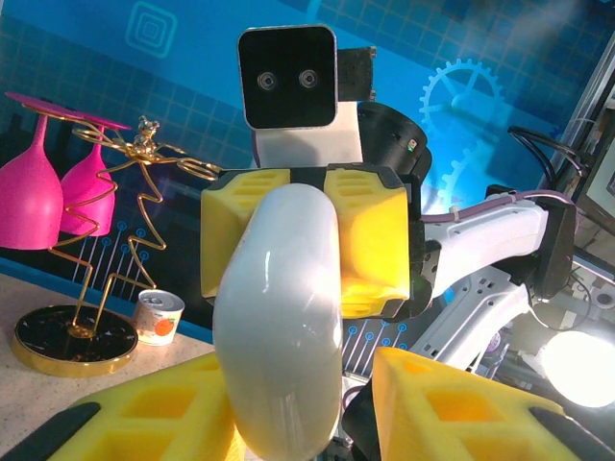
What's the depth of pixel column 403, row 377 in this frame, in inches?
3.0 in
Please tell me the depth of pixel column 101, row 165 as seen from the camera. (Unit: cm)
54.6 cm
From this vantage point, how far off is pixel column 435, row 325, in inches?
17.3 in
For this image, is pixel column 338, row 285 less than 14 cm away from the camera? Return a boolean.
true
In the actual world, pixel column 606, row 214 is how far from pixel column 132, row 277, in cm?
81.8 cm
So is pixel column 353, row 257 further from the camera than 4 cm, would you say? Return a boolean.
true
